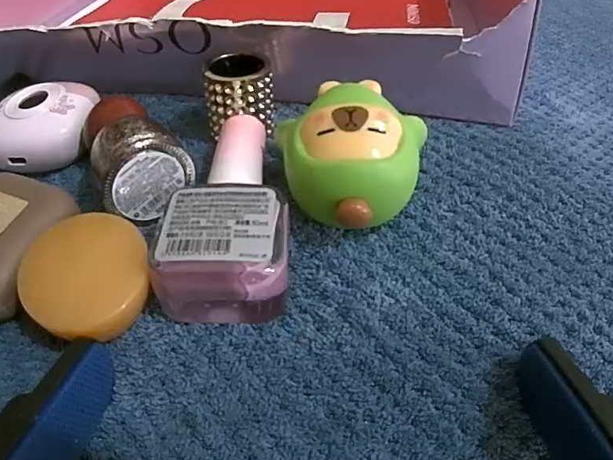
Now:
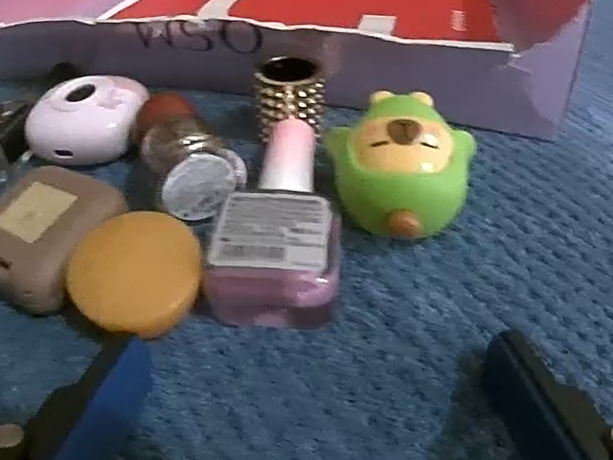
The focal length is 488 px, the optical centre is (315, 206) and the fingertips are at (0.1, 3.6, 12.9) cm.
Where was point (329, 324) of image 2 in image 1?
[282, 318]
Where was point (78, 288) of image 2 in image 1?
[30, 293]
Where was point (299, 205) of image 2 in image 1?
[246, 198]
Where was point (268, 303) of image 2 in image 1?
[218, 298]
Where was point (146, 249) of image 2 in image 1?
[95, 250]
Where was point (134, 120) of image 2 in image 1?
[85, 124]
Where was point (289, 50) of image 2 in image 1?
[238, 47]
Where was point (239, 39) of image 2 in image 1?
[187, 39]
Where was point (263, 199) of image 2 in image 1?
[210, 193]
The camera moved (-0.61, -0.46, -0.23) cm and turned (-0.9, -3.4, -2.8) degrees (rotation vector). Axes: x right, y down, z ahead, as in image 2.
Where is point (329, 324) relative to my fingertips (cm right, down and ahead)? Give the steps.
Same point in image 1: (282, 318)
Lens distortion: small
With the camera's turn undone = (282, 318) rotated by (0.9, 3.4, 2.8) degrees = (306, 309)
Parallax in x = 306 - 329 = -23 px
Pixels from centre = 306 - 315 = -9 px
Depth = (focal length * move right - pixels from centre * move ahead) / parallax = (488 * (-0.61) - (-9) * (-0.23)) / (-23) = (-297.68 - 2.07) / (-23) = -299.75 / (-23) = 13.0 cm
Right of the camera = (x - centre x) * depth / focal length = (329 - 315) * 13.0 / 488 = 0.4 cm
Down from the camera = (y - centre y) * depth / focal length = (324 - 206) * 13.0 / 488 = 3.1 cm
From the fingertips = (right, down, depth) - fingertips = (0.4, 3.1, 13.0) - (0.1, 3.6, 12.9) = (0.3, -0.5, 0.1) cm
Between the fingers? yes
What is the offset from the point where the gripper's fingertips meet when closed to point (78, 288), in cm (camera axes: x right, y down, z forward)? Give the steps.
Same point in image 1: (30, 293)
Lens distortion: too large to triangulate
Depth by eye ~ 11.6 cm
Right of the camera ~ -6.2 cm
Down from the camera ~ 2.1 cm
From the fingertips = (right, down, depth) - fingertips = (-6.2, 2.1, 11.6) - (0.1, 3.6, 12.9) = (-6.3, -1.5, -1.3) cm
Between the fingers? no
